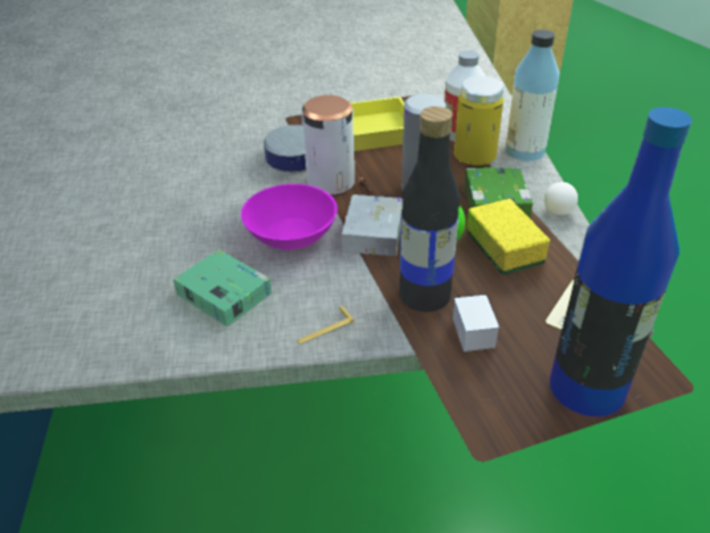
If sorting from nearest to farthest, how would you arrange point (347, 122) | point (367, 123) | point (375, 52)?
point (347, 122)
point (367, 123)
point (375, 52)

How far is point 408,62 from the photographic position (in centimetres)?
128.3

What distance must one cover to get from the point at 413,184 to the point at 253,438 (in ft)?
3.455

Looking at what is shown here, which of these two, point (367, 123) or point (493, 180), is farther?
point (367, 123)

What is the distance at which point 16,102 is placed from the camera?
1.183 metres

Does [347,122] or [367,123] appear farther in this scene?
[367,123]

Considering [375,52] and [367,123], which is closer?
[367,123]

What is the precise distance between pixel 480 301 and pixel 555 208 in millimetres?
226

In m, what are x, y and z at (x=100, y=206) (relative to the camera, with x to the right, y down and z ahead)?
(-0.345, -0.082, 0.948)

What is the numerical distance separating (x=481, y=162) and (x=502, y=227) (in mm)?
194

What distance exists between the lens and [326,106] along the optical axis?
0.896 metres

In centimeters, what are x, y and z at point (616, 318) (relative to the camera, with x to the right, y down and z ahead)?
(22.2, 4.4, 57.6)

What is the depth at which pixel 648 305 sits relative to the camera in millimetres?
567

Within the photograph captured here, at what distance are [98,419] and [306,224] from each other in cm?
99.9

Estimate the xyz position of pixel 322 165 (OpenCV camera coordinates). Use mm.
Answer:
(-43, -135, 920)

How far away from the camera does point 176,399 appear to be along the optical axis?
1.674m

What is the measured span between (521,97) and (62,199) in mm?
650

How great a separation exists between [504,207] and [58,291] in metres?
0.545

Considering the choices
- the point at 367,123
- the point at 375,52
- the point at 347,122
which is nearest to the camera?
the point at 347,122

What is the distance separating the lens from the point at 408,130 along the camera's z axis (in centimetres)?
88.4

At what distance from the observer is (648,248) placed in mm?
535

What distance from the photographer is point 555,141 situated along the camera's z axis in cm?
256.8

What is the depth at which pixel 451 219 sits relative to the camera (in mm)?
701
